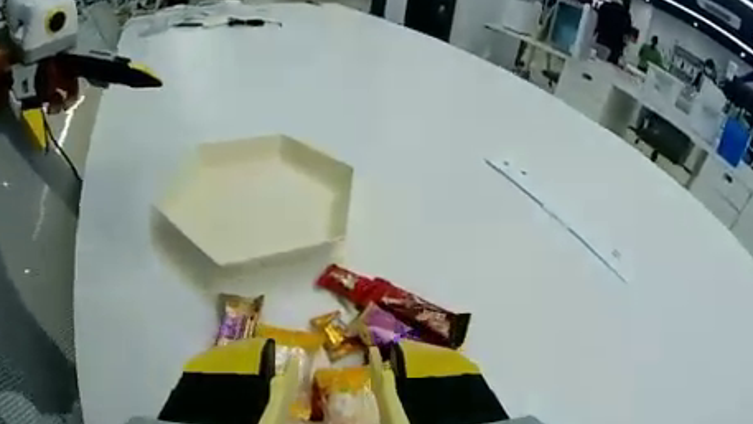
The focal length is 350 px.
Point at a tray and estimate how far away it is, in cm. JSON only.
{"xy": [262, 197], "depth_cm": 39.1}
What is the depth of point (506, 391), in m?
0.23
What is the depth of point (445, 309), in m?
0.29
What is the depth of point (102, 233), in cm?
31.9
